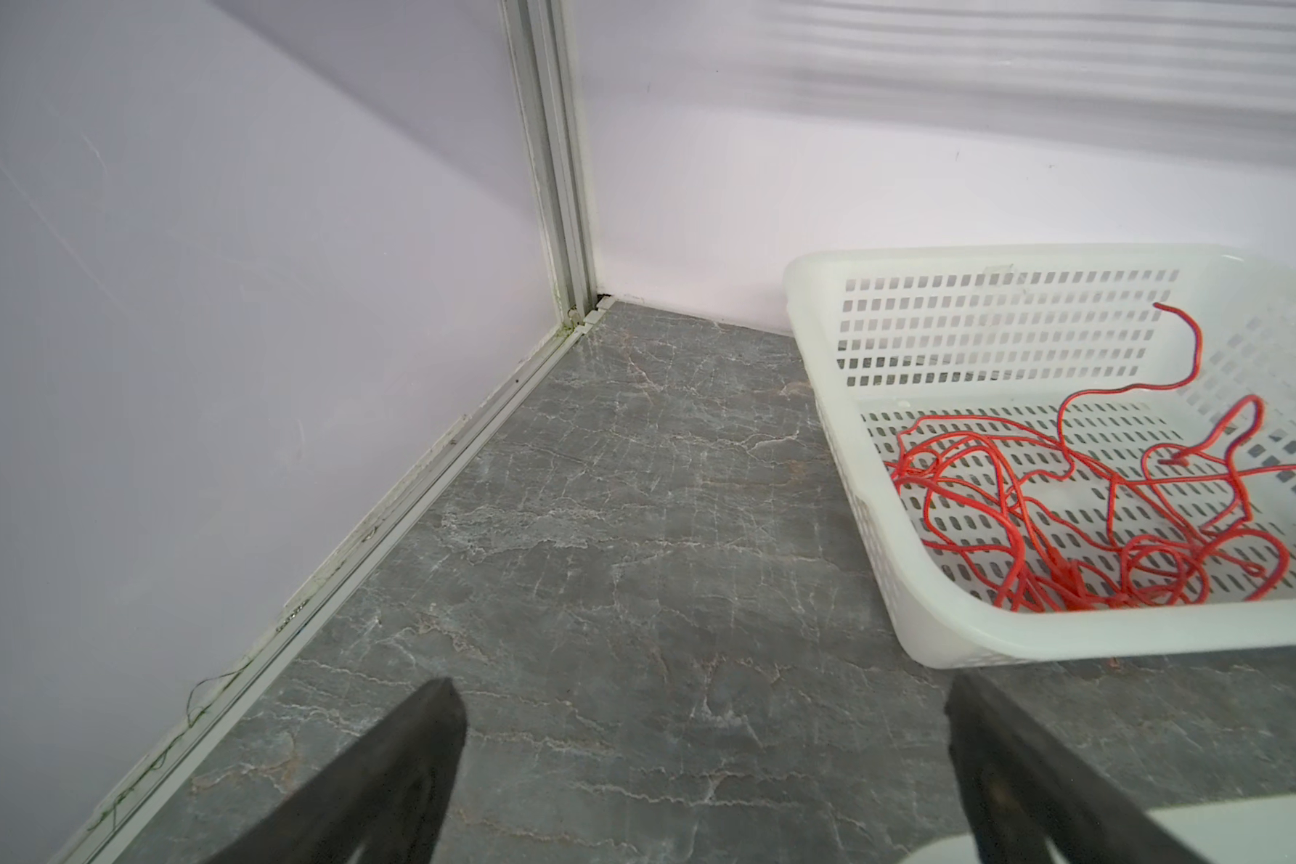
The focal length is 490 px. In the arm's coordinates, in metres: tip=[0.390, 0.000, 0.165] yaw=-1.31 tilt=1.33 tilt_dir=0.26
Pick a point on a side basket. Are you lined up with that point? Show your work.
Side basket: pixel (959, 331)
Going straight down, the gripper lands: below the image
Offset right in the image ≈ 0.203 m
Offset up in the image ≈ 0.283 m
Image right, in the arm's axes = (cos(yaw), sin(yaw)) = (cos(-1.31), sin(-1.31)) = (0.258, -0.966)
Image up, in the arm's axes = (-sin(yaw), cos(yaw)) = (0.966, 0.258)
Move = offset right * image right + offset up * image up = 0.203 * (0.258, -0.966) + 0.283 * (0.966, 0.258) = (0.326, -0.123) m
New position = tip + move = (0.390, 0.000) + (0.326, -0.123) = (0.716, -0.123) m
Distance to move = sqrt(0.326^2 + (-0.123)^2) = 0.348 m
Lined up (within 0.02 m)? 0.348 >= 0.02, so no
